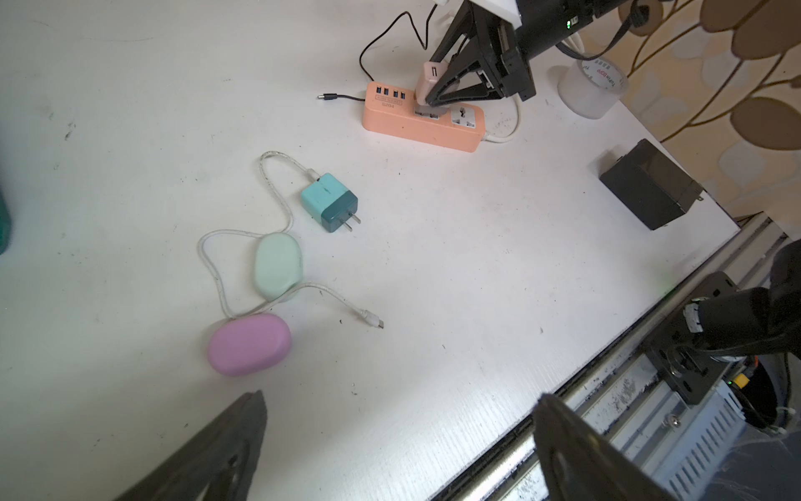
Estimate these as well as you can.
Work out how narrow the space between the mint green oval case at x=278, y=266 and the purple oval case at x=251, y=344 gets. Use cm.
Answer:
About 1.4 centimeters.
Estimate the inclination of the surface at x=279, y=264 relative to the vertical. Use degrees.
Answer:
About 88°.
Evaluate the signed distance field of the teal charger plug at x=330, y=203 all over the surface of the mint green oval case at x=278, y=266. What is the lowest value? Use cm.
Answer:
About 3.2 centimeters.
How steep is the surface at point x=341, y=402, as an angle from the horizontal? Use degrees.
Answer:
About 0°.
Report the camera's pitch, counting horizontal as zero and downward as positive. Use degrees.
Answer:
About 63°.
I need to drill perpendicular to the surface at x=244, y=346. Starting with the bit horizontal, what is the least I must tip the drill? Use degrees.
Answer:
About 87°.
